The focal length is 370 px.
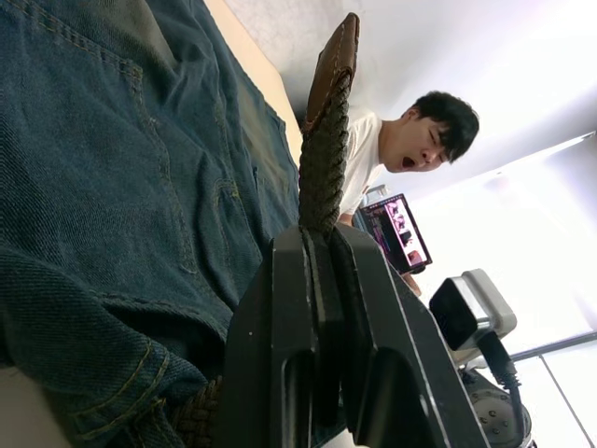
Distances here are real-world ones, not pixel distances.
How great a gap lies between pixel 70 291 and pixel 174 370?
0.041 m

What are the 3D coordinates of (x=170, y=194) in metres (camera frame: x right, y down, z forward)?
(-0.079, -0.019, 0.229)

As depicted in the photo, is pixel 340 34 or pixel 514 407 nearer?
pixel 340 34

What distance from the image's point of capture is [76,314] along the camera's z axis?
107 mm

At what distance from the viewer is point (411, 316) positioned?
63 millimetres

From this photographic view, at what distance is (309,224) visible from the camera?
9.1cm

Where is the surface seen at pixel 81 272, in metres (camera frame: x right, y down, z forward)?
(-0.087, 0.019, 0.149)

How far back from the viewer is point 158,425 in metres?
0.118

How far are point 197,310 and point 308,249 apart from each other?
0.334ft

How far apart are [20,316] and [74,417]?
0.039m

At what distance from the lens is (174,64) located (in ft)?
0.917

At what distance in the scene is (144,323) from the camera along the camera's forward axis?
5.91 inches

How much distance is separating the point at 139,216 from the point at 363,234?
0.490 ft

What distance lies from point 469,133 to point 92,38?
96.1cm

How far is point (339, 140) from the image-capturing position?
87mm

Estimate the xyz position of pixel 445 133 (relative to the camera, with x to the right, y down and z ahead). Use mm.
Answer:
(394, -245, 976)

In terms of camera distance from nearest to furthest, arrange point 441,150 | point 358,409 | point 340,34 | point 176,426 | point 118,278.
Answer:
point 358,409 < point 340,34 < point 176,426 < point 118,278 < point 441,150

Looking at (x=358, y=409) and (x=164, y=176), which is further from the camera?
(x=164, y=176)

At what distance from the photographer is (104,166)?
0.611 ft

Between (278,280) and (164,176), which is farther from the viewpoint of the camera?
(164,176)

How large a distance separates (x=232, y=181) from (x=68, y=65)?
14.2 centimetres

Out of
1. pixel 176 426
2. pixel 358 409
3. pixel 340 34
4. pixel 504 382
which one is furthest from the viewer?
pixel 504 382

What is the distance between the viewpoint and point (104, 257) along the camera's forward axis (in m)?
0.163
